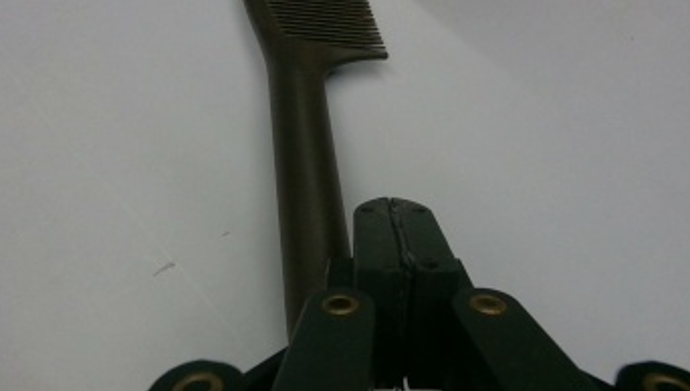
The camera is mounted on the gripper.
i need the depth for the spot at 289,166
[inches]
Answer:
Close to 4.5 inches.
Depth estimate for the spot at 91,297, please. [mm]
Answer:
Roughly 117 millimetres.
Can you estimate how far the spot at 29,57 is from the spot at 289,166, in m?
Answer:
I'd say 0.107 metres.
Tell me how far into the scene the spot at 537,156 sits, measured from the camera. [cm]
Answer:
Around 15.8 centimetres.
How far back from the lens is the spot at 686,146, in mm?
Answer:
Around 170 millimetres.
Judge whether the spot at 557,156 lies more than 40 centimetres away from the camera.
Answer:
No
